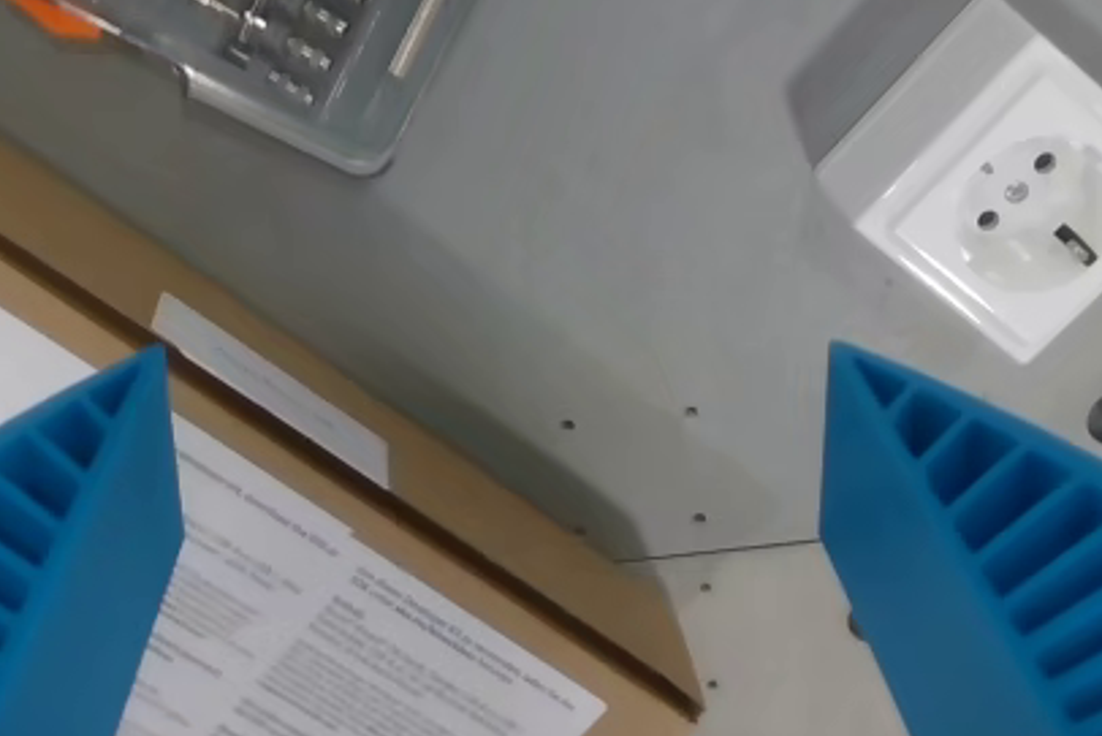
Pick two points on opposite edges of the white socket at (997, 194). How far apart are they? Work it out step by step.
Real size ~ 6.1 cm
Opposite edges: (919, 278), (1099, 85)
Size in pixels = sqrt((1099 - 919)**2 + (278 - 85)**2) = 264 px
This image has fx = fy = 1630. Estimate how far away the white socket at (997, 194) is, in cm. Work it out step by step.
Distance from the camera = focal length * real size / size in pixels = 1630 * 6.1 / 264 = 37.7 cm
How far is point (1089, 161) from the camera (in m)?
0.40
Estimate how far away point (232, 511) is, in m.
0.42
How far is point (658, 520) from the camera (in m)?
0.49
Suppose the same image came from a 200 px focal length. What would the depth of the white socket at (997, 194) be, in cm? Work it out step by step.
Distance from the camera = focal length * real size / size in pixels = 200 * 6.1 / 264 = 4.6 cm
